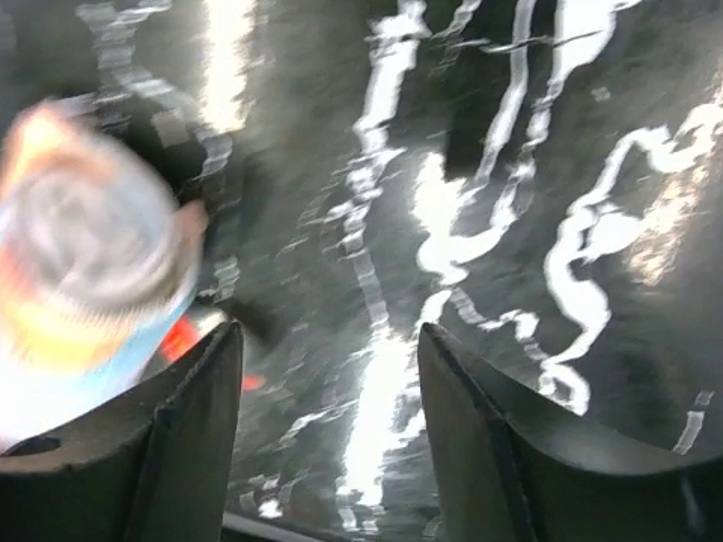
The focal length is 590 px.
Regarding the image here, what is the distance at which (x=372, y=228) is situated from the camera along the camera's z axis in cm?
19.7

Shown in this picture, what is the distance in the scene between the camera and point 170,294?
0.617ft

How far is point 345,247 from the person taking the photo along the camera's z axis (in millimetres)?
203

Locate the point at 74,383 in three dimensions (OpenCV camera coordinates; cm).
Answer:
(-9.3, 3.6, 18.6)

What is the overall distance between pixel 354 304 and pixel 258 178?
0.058 metres

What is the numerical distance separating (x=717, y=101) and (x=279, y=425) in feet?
0.660

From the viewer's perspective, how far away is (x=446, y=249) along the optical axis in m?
0.196

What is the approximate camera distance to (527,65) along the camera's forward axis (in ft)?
0.525

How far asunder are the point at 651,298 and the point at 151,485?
169 mm

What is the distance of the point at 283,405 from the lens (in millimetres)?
253

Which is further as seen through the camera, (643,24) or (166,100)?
(166,100)

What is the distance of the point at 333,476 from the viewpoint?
10.79 inches

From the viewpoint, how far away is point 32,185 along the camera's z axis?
0.560 feet

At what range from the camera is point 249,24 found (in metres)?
0.166

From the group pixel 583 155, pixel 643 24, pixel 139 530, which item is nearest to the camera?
pixel 139 530

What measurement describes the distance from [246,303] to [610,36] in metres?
0.149

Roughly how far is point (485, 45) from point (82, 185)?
124 mm

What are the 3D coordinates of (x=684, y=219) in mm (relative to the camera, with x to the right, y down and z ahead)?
(95, -15, 177)

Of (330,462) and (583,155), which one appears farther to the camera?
(330,462)

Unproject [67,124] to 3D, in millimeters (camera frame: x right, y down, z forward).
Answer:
(-92, -46, 178)

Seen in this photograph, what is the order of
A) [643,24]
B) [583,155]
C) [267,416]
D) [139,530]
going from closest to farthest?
[139,530], [643,24], [583,155], [267,416]

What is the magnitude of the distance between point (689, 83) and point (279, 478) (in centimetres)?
23.2

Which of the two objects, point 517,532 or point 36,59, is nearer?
point 517,532
